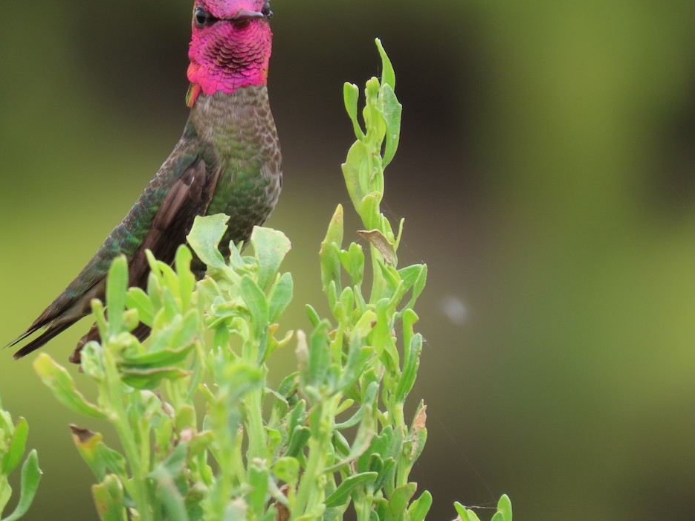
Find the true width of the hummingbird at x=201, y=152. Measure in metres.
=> 0.024 m.
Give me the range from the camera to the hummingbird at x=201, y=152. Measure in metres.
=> 0.327 m.
